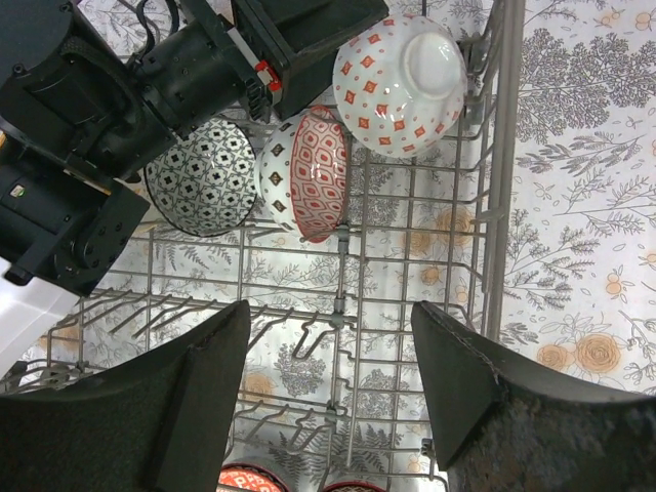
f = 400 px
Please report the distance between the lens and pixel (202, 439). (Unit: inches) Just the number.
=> 3.8
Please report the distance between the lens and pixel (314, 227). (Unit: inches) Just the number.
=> 14.1
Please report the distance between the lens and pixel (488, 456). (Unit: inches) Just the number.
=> 3.0
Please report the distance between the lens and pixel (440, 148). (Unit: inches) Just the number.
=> 16.0
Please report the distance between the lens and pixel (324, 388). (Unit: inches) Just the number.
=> 17.7
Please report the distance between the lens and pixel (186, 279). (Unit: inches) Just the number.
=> 18.6
